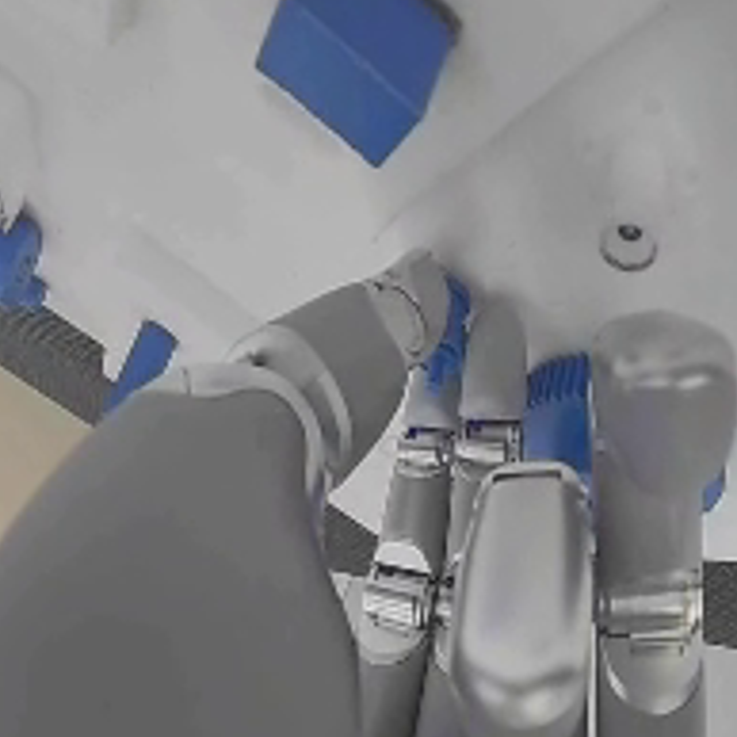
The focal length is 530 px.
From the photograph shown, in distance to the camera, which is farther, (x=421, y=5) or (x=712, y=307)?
(x=712, y=307)

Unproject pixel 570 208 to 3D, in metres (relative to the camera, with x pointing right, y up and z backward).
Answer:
(0.038, 0.025, -0.094)

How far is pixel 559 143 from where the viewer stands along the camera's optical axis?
8.5cm

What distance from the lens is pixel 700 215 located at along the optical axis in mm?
81

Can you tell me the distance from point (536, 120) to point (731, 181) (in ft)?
0.11

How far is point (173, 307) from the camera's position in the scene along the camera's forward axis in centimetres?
18.1

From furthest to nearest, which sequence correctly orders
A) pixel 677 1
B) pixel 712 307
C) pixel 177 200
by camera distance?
pixel 177 200 → pixel 712 307 → pixel 677 1

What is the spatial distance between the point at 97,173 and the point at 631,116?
0.479 feet

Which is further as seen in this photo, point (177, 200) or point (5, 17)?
point (177, 200)

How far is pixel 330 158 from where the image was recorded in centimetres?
10.6

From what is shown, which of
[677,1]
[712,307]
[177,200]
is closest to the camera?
[677,1]

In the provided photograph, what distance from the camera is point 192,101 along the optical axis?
0.11 metres

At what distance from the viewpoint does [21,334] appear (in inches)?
15.05

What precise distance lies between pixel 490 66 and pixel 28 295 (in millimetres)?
245

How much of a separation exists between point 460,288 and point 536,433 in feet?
0.12

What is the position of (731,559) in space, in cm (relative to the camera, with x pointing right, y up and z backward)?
(13.7, -5.0, -16.1)

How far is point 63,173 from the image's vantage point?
0.15 meters

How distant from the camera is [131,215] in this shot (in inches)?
6.30

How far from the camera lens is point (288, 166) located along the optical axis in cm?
11.3

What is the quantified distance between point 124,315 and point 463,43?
178 mm

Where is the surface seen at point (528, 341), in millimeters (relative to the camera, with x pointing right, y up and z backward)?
(41, 6, -130)

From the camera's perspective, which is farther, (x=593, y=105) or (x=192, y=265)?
(x=192, y=265)

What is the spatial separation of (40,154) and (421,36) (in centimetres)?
14.4
